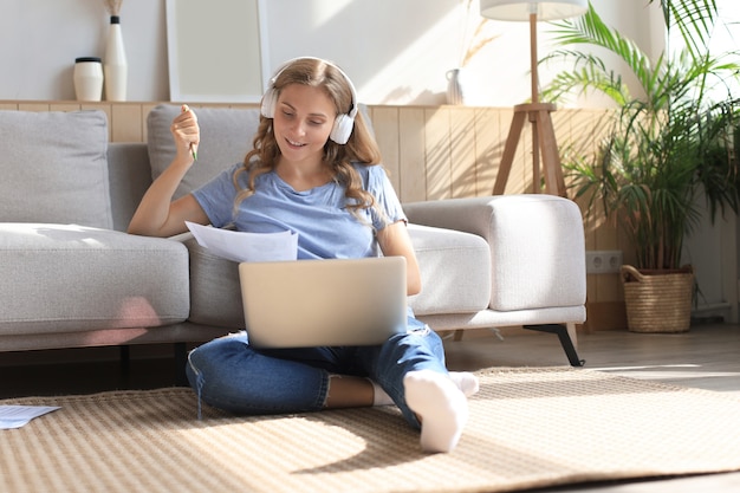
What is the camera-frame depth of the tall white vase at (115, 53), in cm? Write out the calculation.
Edges: (115, 15), (115, 101)
Real size across the line of sight ≈ 29.3 cm
Size in the image = 101 - 15 = 86 px
Focal length ≈ 1030 px
Distance from the camera = focal length × real size / size in the image = 1030 × 29.3 / 86 = 350.9 cm
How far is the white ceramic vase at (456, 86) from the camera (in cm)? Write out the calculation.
Edges: (454, 68), (455, 105)
Real size across the line of sight ≈ 14.3 cm
Size in the image = √((455 - 454)² + (105 - 68)²) = 37 px
Distance from the camera = focal length × real size / size in the image = 1030 × 14.3 / 37 = 398.1 cm
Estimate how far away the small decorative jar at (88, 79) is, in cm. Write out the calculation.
Edges: (88, 56), (88, 101)
Real size across the line of sight ≈ 15.1 cm
Size in the image = 101 - 56 = 45 px
Distance from the camera = focal length × real size / size in the image = 1030 × 15.1 / 45 = 345.6 cm
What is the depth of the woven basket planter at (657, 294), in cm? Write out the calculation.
Edges: (620, 280), (694, 280)
Real size across the line of sight ≈ 28.3 cm
Size in the image = 694 - 620 = 74 px
Distance from the camera = focal length × real size / size in the image = 1030 × 28.3 / 74 = 393.9 cm
